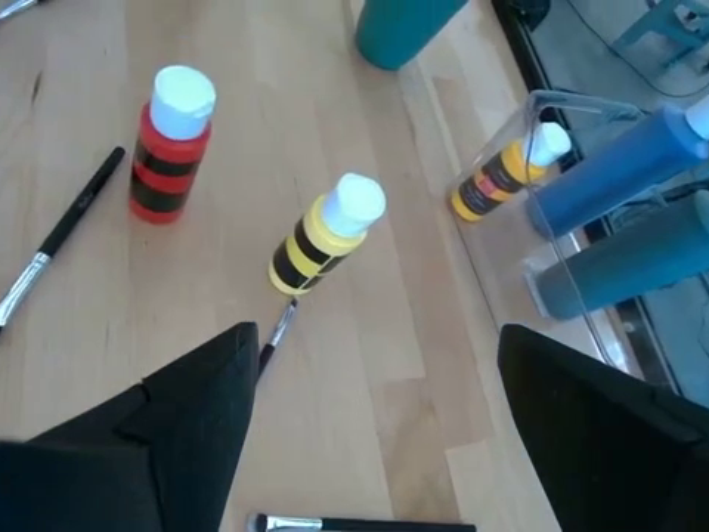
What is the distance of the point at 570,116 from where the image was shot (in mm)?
514

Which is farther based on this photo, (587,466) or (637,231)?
(637,231)

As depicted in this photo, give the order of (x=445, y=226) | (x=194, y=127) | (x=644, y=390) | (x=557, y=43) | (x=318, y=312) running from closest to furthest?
(x=644, y=390), (x=194, y=127), (x=318, y=312), (x=445, y=226), (x=557, y=43)

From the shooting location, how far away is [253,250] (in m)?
0.308

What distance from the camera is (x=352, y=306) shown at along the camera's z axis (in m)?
0.326

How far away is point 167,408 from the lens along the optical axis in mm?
65

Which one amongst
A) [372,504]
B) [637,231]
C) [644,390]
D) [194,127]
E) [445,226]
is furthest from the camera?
[445,226]

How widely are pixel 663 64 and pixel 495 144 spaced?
3.728m

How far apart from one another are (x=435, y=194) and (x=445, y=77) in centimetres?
15.6

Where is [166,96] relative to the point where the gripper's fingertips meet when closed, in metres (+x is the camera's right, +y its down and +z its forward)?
(-0.090, -0.092, 0.098)

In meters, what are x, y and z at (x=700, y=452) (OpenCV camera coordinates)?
(0.041, 0.022, 0.058)

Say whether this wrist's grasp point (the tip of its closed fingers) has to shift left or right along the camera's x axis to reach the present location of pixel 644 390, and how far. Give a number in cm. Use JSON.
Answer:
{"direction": "right", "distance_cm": 3.8}

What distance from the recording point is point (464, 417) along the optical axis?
1.092ft

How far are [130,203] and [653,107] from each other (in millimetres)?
3388

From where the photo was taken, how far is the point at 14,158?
0.260 metres

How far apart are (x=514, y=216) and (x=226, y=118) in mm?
269

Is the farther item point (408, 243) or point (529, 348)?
point (408, 243)

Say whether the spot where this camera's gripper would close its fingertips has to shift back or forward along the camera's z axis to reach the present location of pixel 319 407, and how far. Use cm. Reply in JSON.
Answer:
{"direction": "forward", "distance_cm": 17.8}

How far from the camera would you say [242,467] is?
0.831 ft

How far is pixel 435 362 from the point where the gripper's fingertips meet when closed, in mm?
242

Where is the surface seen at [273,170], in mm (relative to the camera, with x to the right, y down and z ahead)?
(-58, -68, 342)

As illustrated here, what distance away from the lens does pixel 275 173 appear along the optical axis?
0.341 metres

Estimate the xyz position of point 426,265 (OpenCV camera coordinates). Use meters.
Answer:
(0.055, -0.001, 0.374)

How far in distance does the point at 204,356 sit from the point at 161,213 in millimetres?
213

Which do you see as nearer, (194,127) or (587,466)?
(587,466)

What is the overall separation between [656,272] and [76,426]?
37.9 centimetres

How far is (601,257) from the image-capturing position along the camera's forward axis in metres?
0.373
